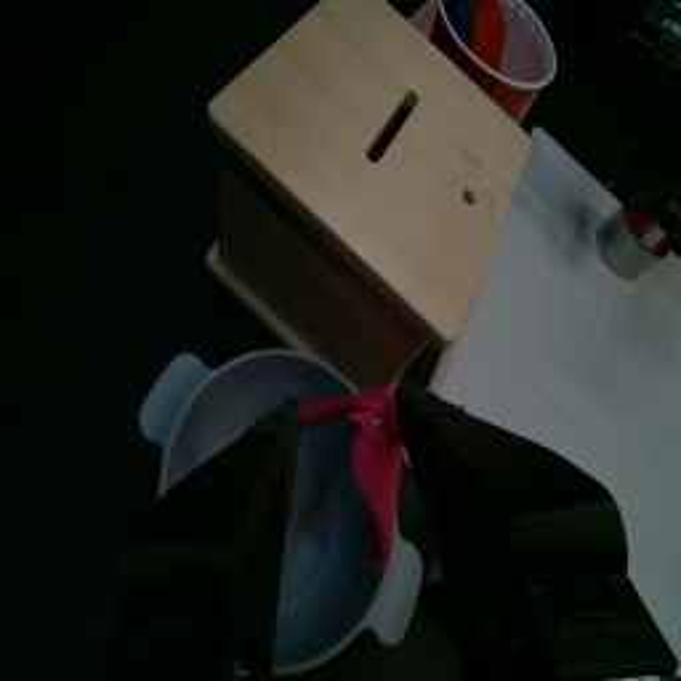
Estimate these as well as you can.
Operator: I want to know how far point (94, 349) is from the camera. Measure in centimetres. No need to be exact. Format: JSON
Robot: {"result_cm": 25}
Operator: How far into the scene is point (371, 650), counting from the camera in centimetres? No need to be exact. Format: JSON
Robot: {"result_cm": 24}
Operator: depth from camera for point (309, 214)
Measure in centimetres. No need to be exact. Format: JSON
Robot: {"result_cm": 20}
